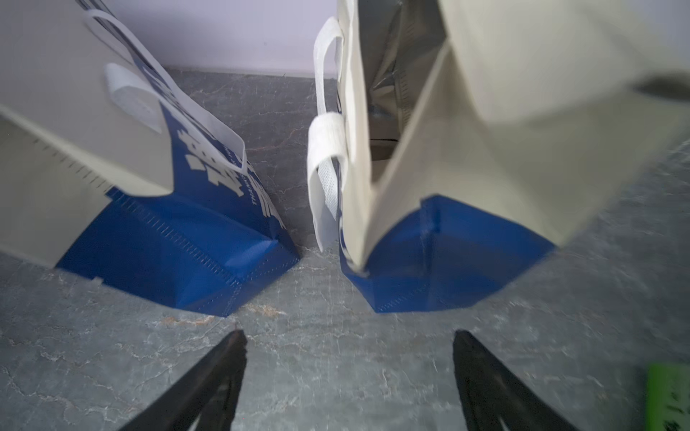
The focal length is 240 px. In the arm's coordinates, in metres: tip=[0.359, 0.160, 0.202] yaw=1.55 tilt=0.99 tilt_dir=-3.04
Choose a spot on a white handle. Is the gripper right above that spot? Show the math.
White handle: at (202, 119)
Spot straight below the gripper: (379, 352)
Gap right in the picture ≈ -0.154 m
Gap up in the picture ≈ 0.187 m
Picture right, in the arm's axes = (cos(yaw), sin(yaw)) = (cos(1.55), sin(1.55)) = (0.021, 1.000)
Picture up, in the arm's axes = (-sin(yaw), cos(yaw)) = (-1.000, 0.021)
Move = gap right · picture right + gap up · picture up = -0.154 · (0.021, 1.000) + 0.187 · (-1.000, 0.021) = (-0.190, -0.150) m
Goal = tip + move = (0.359, 0.160) + (-0.190, -0.150) = (0.169, 0.010) m
Distance to move = √((-0.190)² + (-0.150)²) = 0.242 m
Lined up (within 0.02 m)? 0.242 ≥ 0.02, so no
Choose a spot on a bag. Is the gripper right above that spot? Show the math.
Bag: at (199, 258)
Spot straight below the gripper: (379, 352)
Gap right in the picture ≈ -0.148 m
Gap up in the picture ≈ 0.067 m
Picture right, in the arm's axes = (cos(yaw), sin(yaw)) = (cos(1.55), sin(1.55)) = (0.021, 1.000)
Picture up, in the arm's axes = (-sin(yaw), cos(yaw)) = (-1.000, 0.021)
Move = gap right · picture right + gap up · picture up = -0.148 · (0.021, 1.000) + 0.067 · (-1.000, 0.021) = (-0.070, -0.147) m
Goal = tip + move = (0.359, 0.160) + (-0.070, -0.147) = (0.289, 0.013) m
Distance to move = √((-0.070)² + (-0.147)²) = 0.163 m
Lined up (within 0.02 m)? 0.163 ≥ 0.02, so no
